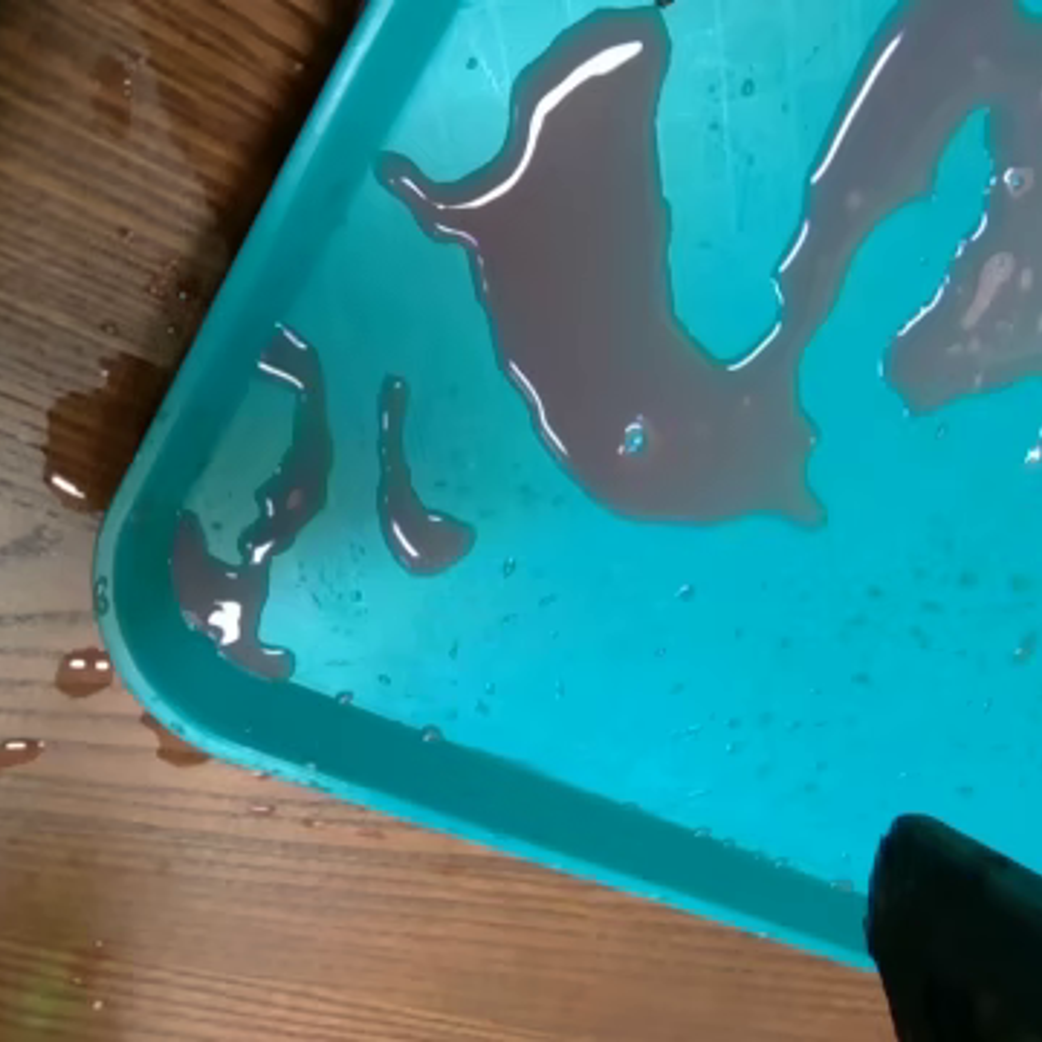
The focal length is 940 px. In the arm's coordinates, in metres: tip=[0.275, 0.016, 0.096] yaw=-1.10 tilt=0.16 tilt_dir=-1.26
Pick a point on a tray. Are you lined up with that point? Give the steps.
Tray: at (652, 675)
Going straight down, the gripper lands at: (324, 447)
Gap right in the picture ~ 0.077 m
Gap up in the picture ~ -0.065 m
Picture right, in the arm's axes = (cos(yaw), sin(yaw)) = (cos(-1.10), sin(-1.10)) = (0.454, -0.891)
Picture up, in the arm's axes = (-sin(yaw), cos(yaw)) = (0.891, 0.454)
Move = gap right * picture right + gap up * picture up = 0.077 * (0.454, -0.891) + (-0.065) * (0.891, 0.454) = (-0.023, -0.098) m
Target = tip + move = (0.275, 0.016) + (-0.023, -0.098) = (0.252, -0.082) m
Distance to move = sqrt((-0.023)**2 + (-0.098)**2) = 0.101 m
Lined up (within 0.02 m)? 0.101 >= 0.02, so no
